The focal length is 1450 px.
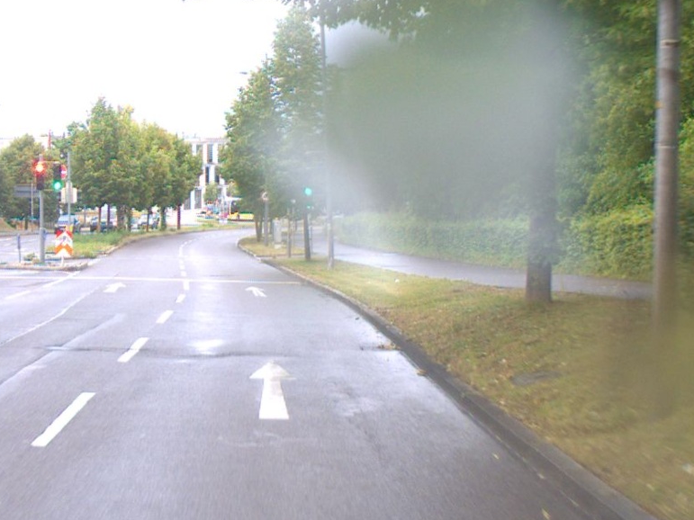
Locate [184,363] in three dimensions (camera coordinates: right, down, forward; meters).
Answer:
(-1.79, 1.08, 15.94)

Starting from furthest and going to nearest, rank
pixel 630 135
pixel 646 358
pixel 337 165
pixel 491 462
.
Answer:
pixel 337 165, pixel 630 135, pixel 646 358, pixel 491 462

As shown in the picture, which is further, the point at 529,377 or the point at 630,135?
the point at 630,135

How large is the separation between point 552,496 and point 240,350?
370 inches

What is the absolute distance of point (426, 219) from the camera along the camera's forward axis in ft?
207

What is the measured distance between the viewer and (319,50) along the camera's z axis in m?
53.6

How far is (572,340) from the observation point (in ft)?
44.9

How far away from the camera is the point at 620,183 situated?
32727 mm

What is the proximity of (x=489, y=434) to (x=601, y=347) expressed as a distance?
7.43 feet

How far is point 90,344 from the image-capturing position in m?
17.7

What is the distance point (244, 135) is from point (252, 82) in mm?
2081

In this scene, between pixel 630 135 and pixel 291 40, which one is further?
pixel 291 40

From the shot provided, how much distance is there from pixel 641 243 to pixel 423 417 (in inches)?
711

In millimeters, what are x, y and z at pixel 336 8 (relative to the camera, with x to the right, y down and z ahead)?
(-131, -2936, 17719)

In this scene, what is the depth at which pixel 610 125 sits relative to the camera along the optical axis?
3442 cm

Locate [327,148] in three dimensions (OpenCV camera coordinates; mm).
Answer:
(-743, -3869, 53175)

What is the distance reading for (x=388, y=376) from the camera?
15154 millimetres

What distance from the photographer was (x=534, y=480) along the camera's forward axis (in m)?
9.01

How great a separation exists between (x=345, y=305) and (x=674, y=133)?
9454mm

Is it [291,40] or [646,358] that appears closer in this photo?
[646,358]

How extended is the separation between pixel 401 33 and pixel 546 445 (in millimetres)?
9640

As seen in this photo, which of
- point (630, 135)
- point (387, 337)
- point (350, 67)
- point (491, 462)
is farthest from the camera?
point (350, 67)

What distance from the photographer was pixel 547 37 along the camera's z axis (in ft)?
52.4
